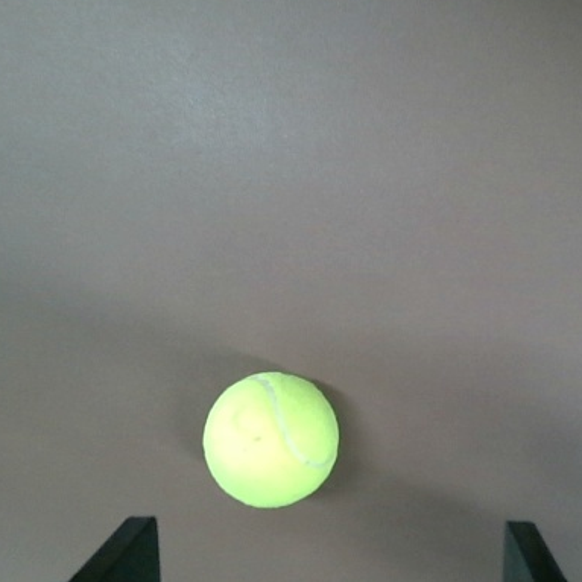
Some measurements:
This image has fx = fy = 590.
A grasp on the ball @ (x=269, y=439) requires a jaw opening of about 6 centimetres.
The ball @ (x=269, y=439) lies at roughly 26 centimetres from the camera.
